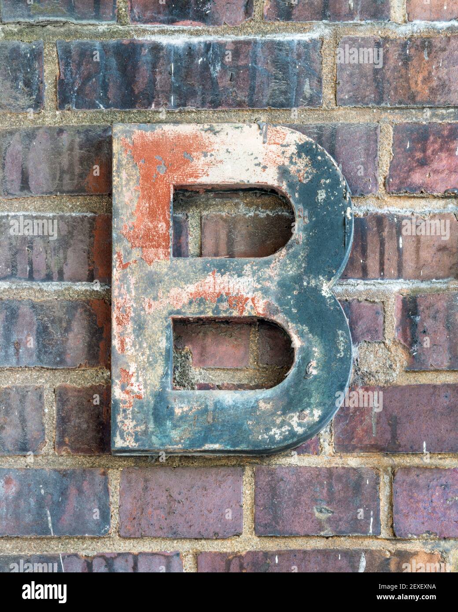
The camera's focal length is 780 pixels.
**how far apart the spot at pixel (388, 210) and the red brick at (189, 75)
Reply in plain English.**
distance from the spot at pixel (388, 210) to the red brick at (189, 75) is roughly 20.6 cm

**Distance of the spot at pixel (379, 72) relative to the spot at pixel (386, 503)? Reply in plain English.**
The straight-line distance between the spot at pixel (386, 503) and the spot at pixel (379, 72) is 37.0 cm.

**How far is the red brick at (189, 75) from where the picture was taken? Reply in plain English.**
The range from the camera to the red brick at (189, 75) is 66.5 cm.

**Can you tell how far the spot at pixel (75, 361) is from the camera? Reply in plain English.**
The spot at pixel (75, 361) appears at a camera distance of 67.1 cm.

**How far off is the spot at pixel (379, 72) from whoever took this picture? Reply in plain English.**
The estimated depth of the spot at pixel (379, 72) from the camera is 66.7 cm.

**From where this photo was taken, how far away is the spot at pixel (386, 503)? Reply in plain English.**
Measured from the camera, the spot at pixel (386, 503) is 66.9 cm away.

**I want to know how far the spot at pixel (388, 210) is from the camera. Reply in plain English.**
Measured from the camera, the spot at pixel (388, 210) is 66.9 cm away.

